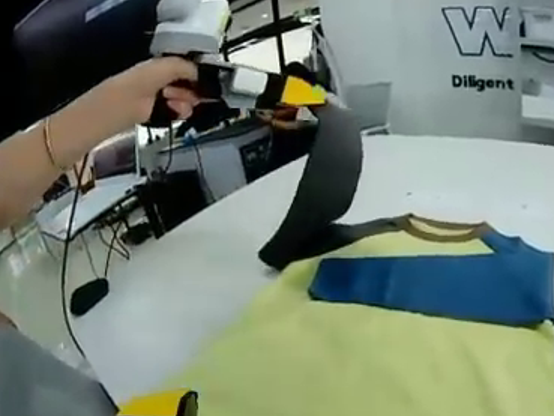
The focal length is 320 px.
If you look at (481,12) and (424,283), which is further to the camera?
(481,12)

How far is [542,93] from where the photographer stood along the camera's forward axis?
1477 mm

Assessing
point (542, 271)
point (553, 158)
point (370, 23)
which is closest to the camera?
point (542, 271)

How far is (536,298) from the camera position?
234 mm

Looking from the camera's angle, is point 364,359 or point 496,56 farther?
point 496,56

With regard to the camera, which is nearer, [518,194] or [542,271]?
[542,271]

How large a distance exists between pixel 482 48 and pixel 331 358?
273.0 centimetres

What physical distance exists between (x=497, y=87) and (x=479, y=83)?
6.21 inches

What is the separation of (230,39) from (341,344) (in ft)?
15.399

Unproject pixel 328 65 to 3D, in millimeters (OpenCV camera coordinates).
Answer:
(359, -1229, 2501)

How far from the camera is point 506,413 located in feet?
0.500

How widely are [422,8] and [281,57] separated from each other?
1.924 m

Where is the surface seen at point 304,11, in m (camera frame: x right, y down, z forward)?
(0.139, -2.389, 3.317)

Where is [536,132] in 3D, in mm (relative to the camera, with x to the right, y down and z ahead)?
(1837, -656, 1716)

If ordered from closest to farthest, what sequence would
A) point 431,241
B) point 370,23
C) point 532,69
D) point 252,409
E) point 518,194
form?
point 252,409
point 431,241
point 518,194
point 532,69
point 370,23

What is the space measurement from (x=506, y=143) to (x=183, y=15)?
1.021 m

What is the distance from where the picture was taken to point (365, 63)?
2.419 m

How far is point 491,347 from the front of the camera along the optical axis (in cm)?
21.6

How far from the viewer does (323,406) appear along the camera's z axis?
224 millimetres

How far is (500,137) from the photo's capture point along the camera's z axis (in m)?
2.114

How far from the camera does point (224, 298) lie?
420 mm

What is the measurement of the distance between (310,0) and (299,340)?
154.25 inches

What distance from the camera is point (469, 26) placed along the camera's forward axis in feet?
6.420
